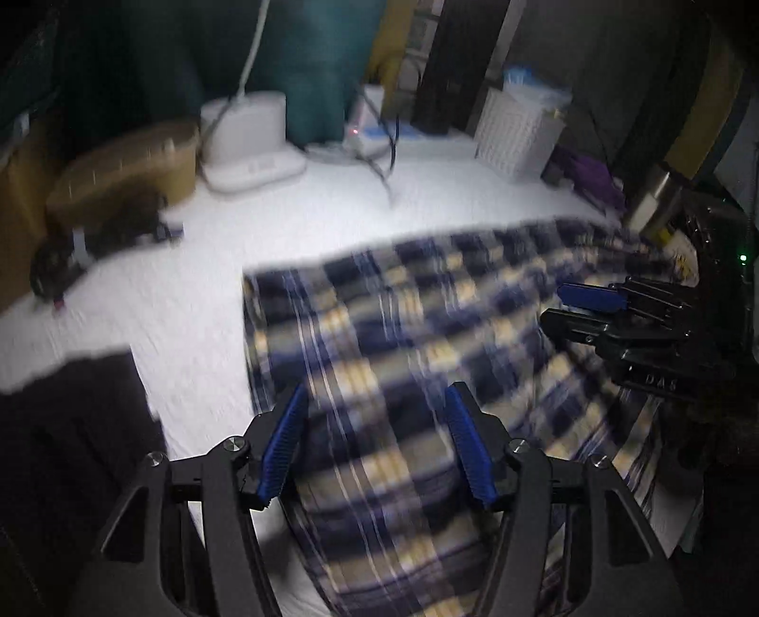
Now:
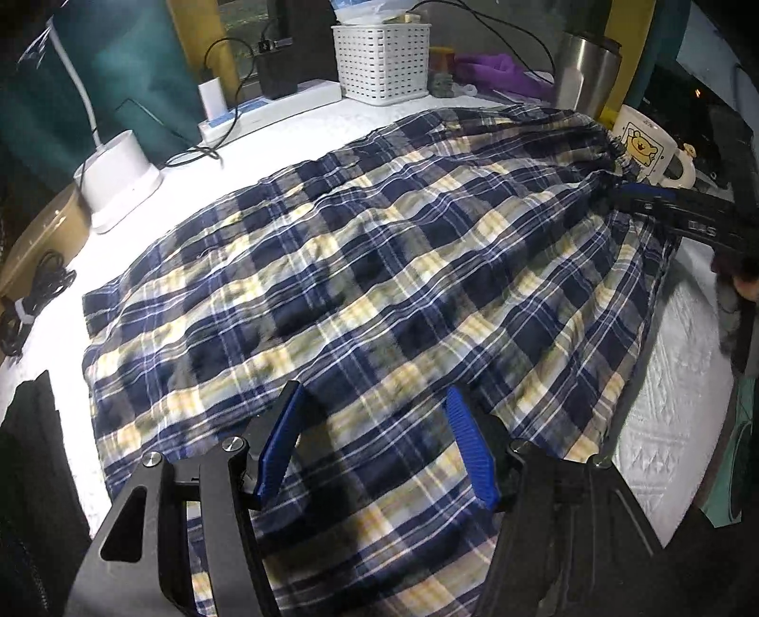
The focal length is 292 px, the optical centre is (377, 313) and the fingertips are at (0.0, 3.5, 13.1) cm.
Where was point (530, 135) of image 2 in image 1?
[631, 260]
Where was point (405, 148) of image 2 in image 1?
[562, 247]
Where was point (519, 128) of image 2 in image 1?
[628, 255]
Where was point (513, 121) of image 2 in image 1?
[624, 247]
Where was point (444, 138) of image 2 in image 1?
[584, 246]
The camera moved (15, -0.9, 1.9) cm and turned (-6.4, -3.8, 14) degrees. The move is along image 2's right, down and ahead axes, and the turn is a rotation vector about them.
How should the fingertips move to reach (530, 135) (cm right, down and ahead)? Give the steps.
Match in image 1: (631, 260)
Lens distortion: too large to triangulate
Depth by eye ≈ 18.4 cm
Right of the camera ≈ 12.7 cm
Down from the camera ≈ -14.7 cm
Offset = (right, down, depth) − fingertips = (12.7, -14.7, 18.4) − (0.0, 3.5, 13.1) = (12.7, -18.2, 5.3) cm
Between the fingers? no
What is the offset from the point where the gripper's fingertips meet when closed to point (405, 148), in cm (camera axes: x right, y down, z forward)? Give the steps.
Match in image 1: (562, 247)
Lens distortion: too large to triangulate
Depth by eye ≈ 19.4 cm
Right of the camera ≈ 2.1 cm
Down from the camera ≈ -12.4 cm
Offset = (right, down, depth) − fingertips = (2.1, -12.4, 19.4) − (0.0, 3.5, 13.1) = (2.1, -15.9, 6.3) cm
Between the fingers? no
